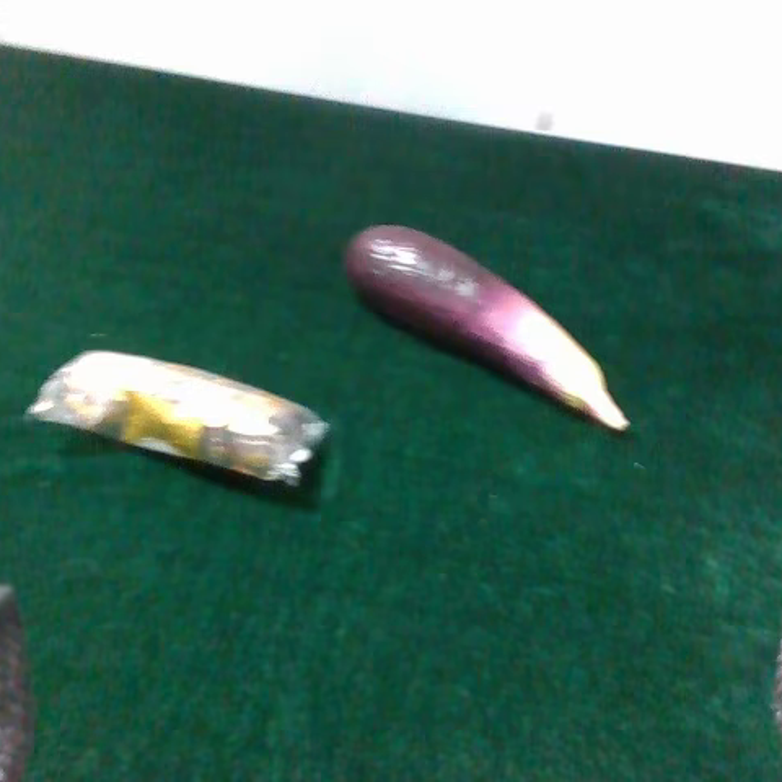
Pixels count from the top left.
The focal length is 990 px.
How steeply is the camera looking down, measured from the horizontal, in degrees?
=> About 48 degrees.
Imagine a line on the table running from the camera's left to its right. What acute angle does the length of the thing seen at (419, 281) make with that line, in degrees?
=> About 33 degrees.
